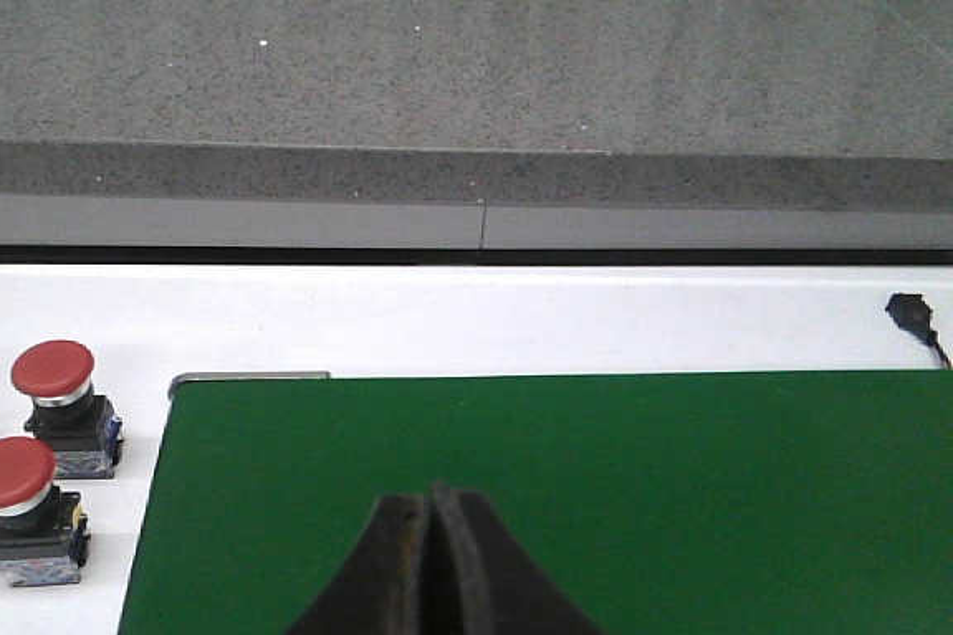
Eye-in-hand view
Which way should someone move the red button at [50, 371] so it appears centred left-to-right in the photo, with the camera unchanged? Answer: Right
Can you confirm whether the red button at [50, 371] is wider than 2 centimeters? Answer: Yes
